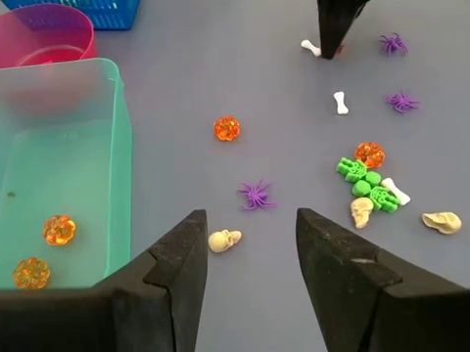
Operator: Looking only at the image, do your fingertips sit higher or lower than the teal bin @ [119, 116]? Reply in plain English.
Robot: The fingertips are lower in the image.
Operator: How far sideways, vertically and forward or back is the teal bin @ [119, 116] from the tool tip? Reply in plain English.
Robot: Move the gripper 9.0 cm to the left, 1.1 cm up and 15.4 cm forward.
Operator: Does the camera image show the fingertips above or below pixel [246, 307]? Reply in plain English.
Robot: The fingertips appear above pixel [246, 307] in the camera image.
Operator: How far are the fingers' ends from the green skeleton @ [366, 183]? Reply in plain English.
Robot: 17.9 cm.
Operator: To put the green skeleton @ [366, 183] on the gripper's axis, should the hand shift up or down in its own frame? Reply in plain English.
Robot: For pointing at the green skeleton @ [366, 183], the required vertical shift in the gripper's frame is down.
